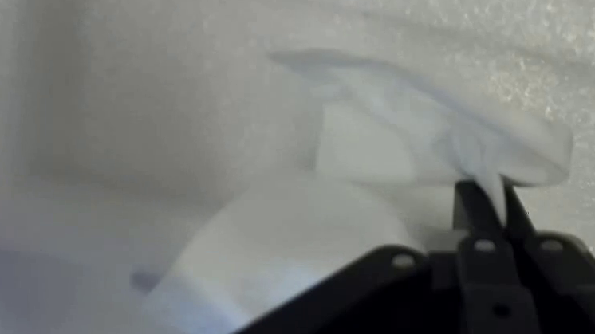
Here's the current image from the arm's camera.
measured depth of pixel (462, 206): 152 millimetres
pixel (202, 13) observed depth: 186 millimetres
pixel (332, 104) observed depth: 187 millimetres
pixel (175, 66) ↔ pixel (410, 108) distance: 75 millimetres
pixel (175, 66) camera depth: 191 millimetres
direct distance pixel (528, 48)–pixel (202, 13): 103 millimetres
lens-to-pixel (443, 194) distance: 182 millimetres
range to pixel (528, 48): 179 millimetres
